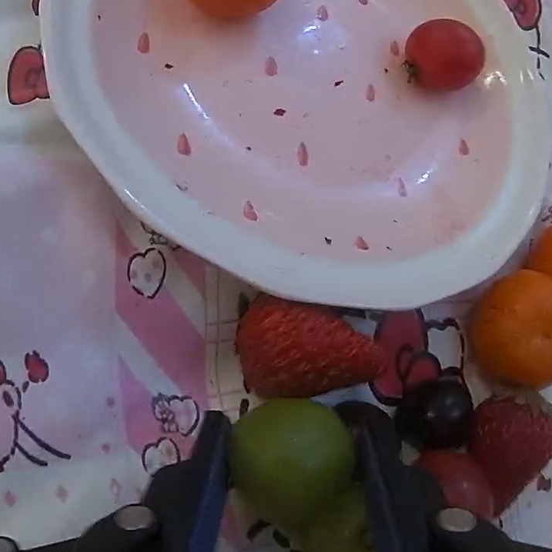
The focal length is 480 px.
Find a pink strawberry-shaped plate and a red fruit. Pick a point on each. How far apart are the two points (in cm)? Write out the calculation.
Pink strawberry-shaped plate: at (279, 143), depth ≈ 15.5 cm
Red fruit: at (296, 352), depth ≈ 12.2 cm
Gap across the image ≈ 6.8 cm
Depth gap = 15.5 - 12.2 = 3.3 cm
Distance = √(gap across the image² + depth gap²) = √(6.8² + 3.3²) = 7.6 cm
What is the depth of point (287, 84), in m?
0.158
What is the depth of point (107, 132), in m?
0.112
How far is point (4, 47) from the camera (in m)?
0.112
